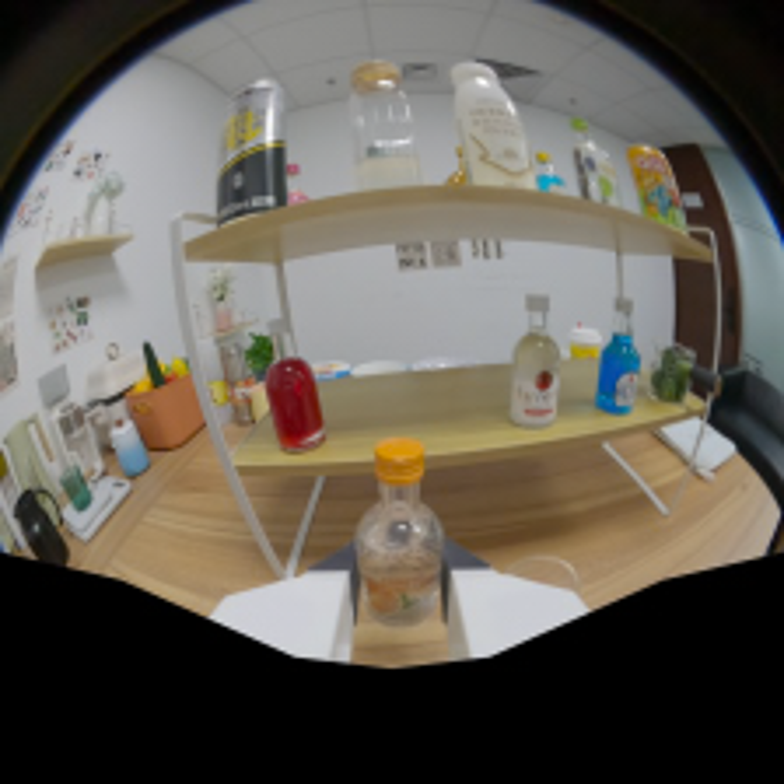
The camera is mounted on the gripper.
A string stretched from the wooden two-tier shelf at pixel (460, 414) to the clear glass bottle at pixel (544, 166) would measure two hundred ninety-eight millimetres.
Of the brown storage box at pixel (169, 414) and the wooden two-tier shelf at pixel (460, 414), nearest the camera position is the wooden two-tier shelf.
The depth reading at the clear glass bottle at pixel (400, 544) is ninety-eight millimetres.
